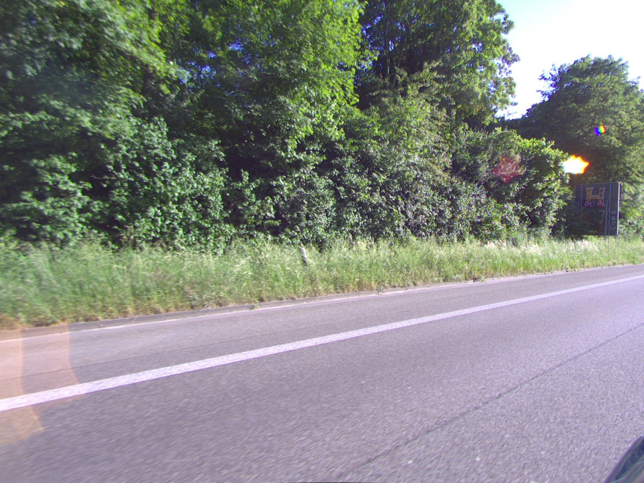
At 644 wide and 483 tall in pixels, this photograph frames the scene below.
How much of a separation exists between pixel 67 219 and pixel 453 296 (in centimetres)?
964

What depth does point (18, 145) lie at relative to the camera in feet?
30.3

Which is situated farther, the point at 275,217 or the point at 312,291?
the point at 275,217

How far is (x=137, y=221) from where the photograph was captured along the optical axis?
10.4 metres

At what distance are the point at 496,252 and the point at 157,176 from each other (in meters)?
12.9

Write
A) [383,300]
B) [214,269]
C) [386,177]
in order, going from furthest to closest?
[386,177]
[383,300]
[214,269]

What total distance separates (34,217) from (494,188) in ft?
67.9

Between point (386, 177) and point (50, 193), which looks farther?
point (386, 177)

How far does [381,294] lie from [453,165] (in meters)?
11.1

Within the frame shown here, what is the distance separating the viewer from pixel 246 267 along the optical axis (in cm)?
917

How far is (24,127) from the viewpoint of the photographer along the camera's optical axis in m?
9.63

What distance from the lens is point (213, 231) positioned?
461 inches

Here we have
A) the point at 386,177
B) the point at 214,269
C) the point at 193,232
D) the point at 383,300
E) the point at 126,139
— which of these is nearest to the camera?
the point at 214,269

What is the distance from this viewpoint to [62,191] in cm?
986

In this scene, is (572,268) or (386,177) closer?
(386,177)

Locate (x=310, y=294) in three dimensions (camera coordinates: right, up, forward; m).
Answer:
(-0.27, -1.22, 9.73)

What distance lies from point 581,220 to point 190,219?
29618 millimetres

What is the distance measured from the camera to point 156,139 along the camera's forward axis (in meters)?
10.3

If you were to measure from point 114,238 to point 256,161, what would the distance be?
5.48 metres

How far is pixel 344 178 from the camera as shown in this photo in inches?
585

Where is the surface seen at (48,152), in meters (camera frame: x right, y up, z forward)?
(-6.48, 2.03, 9.65)

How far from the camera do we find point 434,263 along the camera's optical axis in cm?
1341

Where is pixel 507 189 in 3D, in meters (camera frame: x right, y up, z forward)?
(10.65, 2.85, 22.63)
